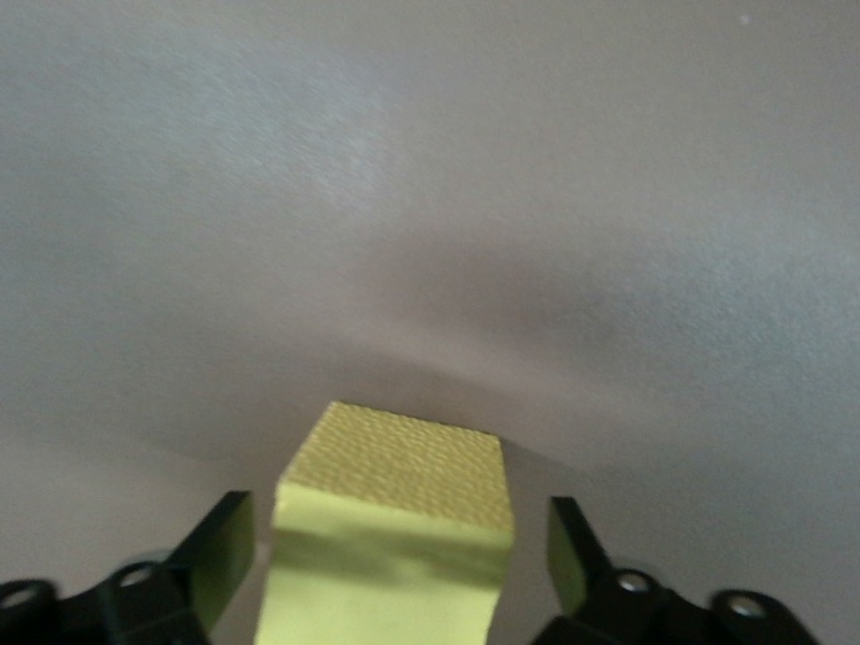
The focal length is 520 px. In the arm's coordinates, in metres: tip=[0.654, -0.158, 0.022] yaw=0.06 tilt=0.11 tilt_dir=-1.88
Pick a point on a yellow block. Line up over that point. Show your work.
Yellow block: pixel (393, 520)
Spot straight below the gripper: (401, 525)
Error right in the picture: about 0.001 m
Error up in the picture: about 0.022 m
Picture right, in the arm's axes = (cos(yaw), sin(yaw)) = (cos(0.06), sin(0.06)) = (0.998, 0.060)
Picture up, in the arm's axes = (-sin(yaw), cos(yaw)) = (-0.060, 0.998)
Move = error right * picture right + error up * picture up = 0.001 * (0.998, 0.060) + 0.022 * (-0.060, 0.998) = (0.000, 0.022) m
Goal = tip + move = (0.654, -0.158) + (0.000, 0.022) = (0.654, -0.136) m
Distance to move = sqrt(0.000^2 + 0.022^2) = 0.022 m
Lined up before the move (within 0.02 m)? 0.022 >= 0.02, so no
